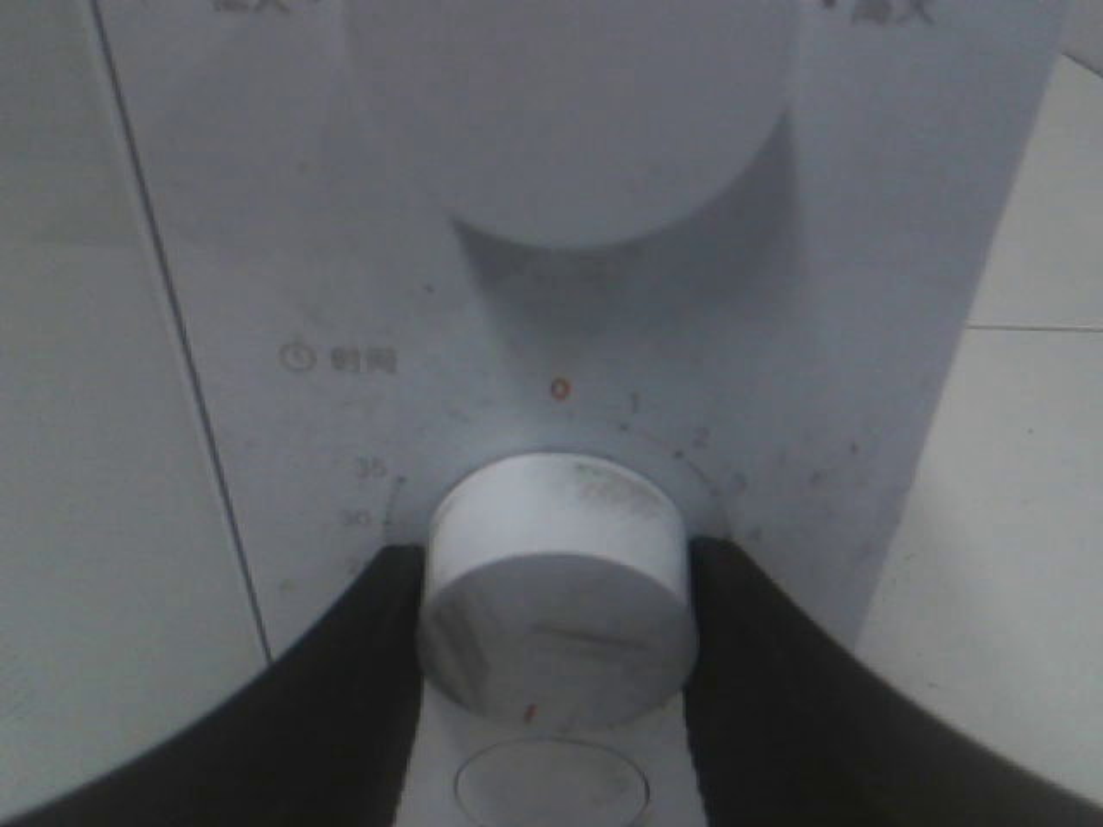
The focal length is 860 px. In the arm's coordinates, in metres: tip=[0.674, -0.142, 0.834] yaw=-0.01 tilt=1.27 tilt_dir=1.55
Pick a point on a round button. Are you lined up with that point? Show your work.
Round button: at (552, 784)
Going straight down, the gripper lands at: (552, 603)
Offset right in the picture ≈ 0.003 m
Offset up in the picture ≈ 0.002 m
Picture right, in the arm's axes = (cos(yaw), sin(yaw)) = (cos(-0.01), sin(-0.01)) = (1.000, -0.010)
Picture up, in the arm's axes = (-sin(yaw), cos(yaw)) = (0.010, 1.000)
Move = offset right × picture right + offset up × picture up = 0.003 × (1.000, -0.010) + 0.002 × (0.010, 1.000) = (0.003, 0.002) m
Target = tip + move = (0.674, -0.142) + (0.003, 0.002) = (0.677, -0.140) m
Length of the move = √(0.003² + 0.002²) = 0.004 m
Lined up (within 0.02 m)? 0.004 < 0.02, so yes
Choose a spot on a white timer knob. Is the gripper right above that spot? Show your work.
White timer knob: at (562, 586)
Going straight down, the gripper lands at: (552, 603)
Offset right in the picture ≈ 0.000 m
Offset up in the picture ≈ -0.010 m
Picture right, in the arm's axes = (cos(yaw), sin(yaw)) = (cos(-0.01), sin(-0.01)) = (1.000, -0.010)
Picture up, in the arm's axes = (-sin(yaw), cos(yaw)) = (0.010, 1.000)
Move = offset right × picture right + offset up × picture up = 0.000 × (1.000, -0.010) + (-0.010) × (0.010, 1.000) = (0.000, -0.010) m
Target = tip + move = (0.674, -0.142) + (0.000, -0.010) = (0.674, -0.152) m
Length of the move = √(0.000² + (-0.010)²) = 0.010 m
Lined up (within 0.02 m)? 0.010 < 0.02, so yes
